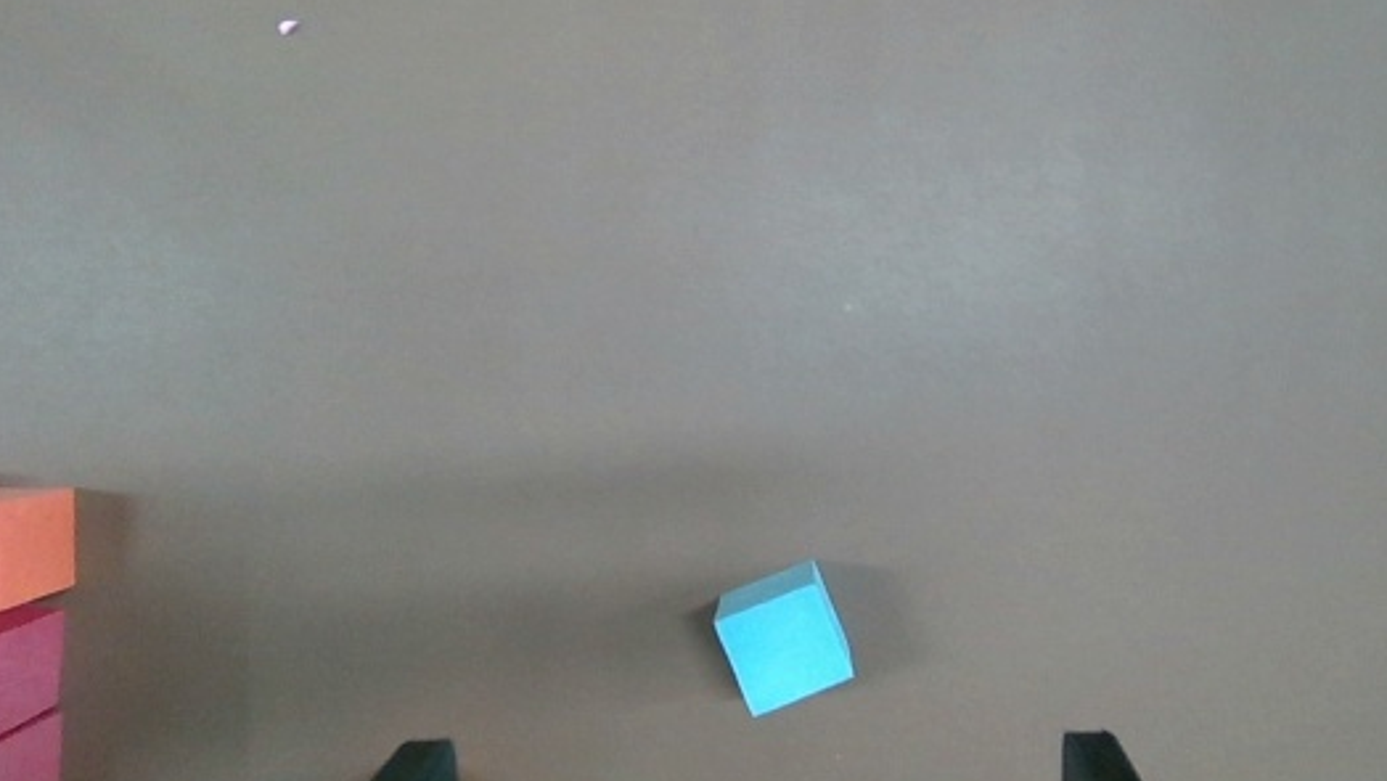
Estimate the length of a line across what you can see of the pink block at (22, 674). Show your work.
True span ≈ 6.3 cm
Edges: (22, 607), (22, 721)
Apparent span = 721 - 607 = 114 px
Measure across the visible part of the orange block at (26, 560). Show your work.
True span ≈ 6.1 cm
Edges: (26, 491), (26, 602)
Apparent span = 602 - 491 = 111 px
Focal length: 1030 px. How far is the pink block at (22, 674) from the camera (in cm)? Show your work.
Depth = focal length × true span / apparent span = 1030 × 6.3 / 114 = 56.9 cm
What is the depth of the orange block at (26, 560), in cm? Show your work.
Depth = focal length × true span / apparent span = 1030 × 6.1 / 111 = 56.6 cm
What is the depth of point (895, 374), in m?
0.622
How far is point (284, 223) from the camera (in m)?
0.603
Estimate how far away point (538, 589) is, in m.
0.618
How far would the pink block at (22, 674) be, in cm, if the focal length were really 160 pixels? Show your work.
Depth = focal length × true span / apparent span = 160 × 6.3 / 114 = 8.8 cm
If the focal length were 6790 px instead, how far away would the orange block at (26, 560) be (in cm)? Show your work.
Depth = focal length × true span / apparent span = 6790 × 6.1 / 111 = 373.1 cm
